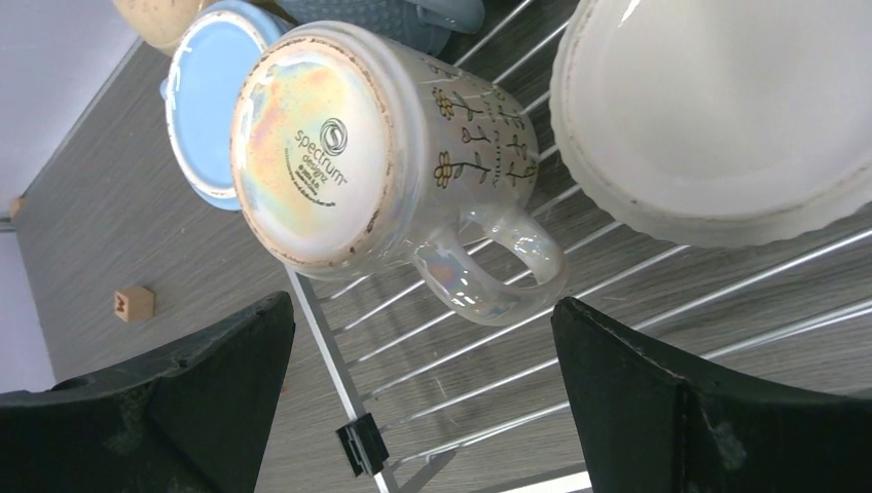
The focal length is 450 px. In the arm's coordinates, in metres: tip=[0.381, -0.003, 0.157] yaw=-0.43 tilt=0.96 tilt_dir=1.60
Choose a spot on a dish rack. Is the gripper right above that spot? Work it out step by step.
Dish rack: at (773, 256)
Going straight down, the gripper lands at: (549, 272)
Error right in the picture ~ 0.110 m
Error up in the picture ~ 0.013 m
Picture right, in the arm's axes = (cos(yaw), sin(yaw)) = (cos(-0.43), sin(-0.43)) = (0.909, -0.417)
Picture up, in the arm's axes = (-sin(yaw), cos(yaw)) = (0.417, 0.909)
Move = error right * picture right + error up * picture up = 0.110 * (0.909, -0.417) + 0.013 * (0.417, 0.909) = (0.105, -0.034) m
New position = tip + move = (0.381, -0.003) + (0.105, -0.034) = (0.486, -0.037) m
Distance to move = sqrt(0.105**2 + (-0.034)**2) = 0.110 m
Lined up (within 0.02 m)? 0.110 >= 0.02, so no
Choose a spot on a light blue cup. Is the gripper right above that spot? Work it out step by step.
Light blue cup: at (234, 30)
Going straight down, the gripper lands at: (549, 272)
Error right in the picture ~ -0.110 m
Error up in the picture ~ 0.119 m
Picture right, in the arm's axes = (cos(yaw), sin(yaw)) = (cos(-0.43), sin(-0.43)) = (0.909, -0.417)
Picture up, in the arm's axes = (-sin(yaw), cos(yaw)) = (0.417, 0.909)
Move = error right * picture right + error up * picture up = -0.110 * (0.909, -0.417) + 0.119 * (0.417, 0.909) = (-0.050, 0.154) m
New position = tip + move = (0.381, -0.003) + (-0.050, 0.154) = (0.331, 0.151) m
Distance to move = sqrt((-0.050)**2 + 0.154**2) = 0.162 m
Lined up (within 0.02 m)? 0.162 >= 0.02, so no
